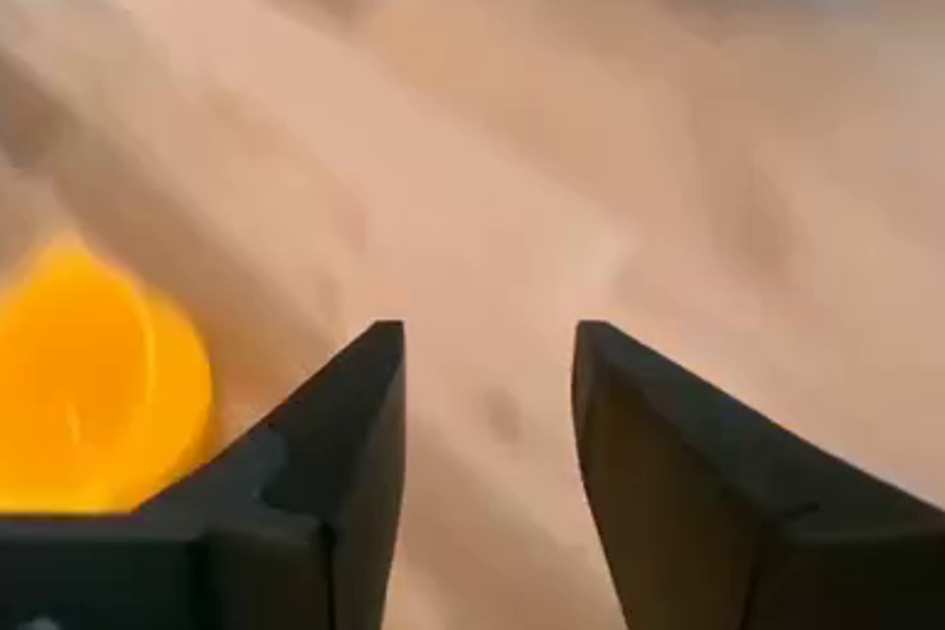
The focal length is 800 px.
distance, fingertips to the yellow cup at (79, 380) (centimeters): 21
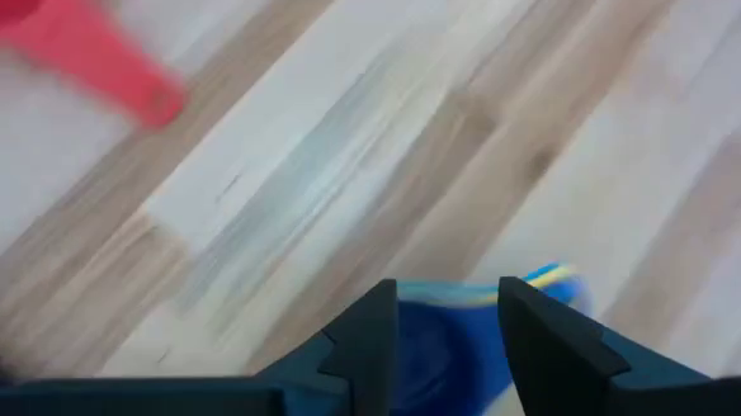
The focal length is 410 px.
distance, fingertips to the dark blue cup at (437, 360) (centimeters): 15
